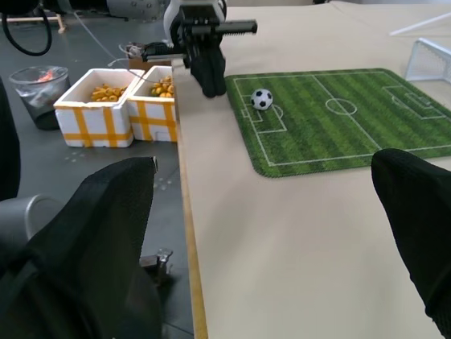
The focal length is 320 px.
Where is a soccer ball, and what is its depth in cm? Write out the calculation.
Position in the image: (261, 99)
Opposite edges: (251, 99), (272, 99)
Span in the image = 272 - 251 = 21 px
Physical span ≈ 2.2 cm
Distance = focal length × physical span / span in the image = 320 × 2.2 / 21 = 33.5 cm
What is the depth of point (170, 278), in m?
0.980
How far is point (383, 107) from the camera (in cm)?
34.2
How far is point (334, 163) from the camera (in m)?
0.256
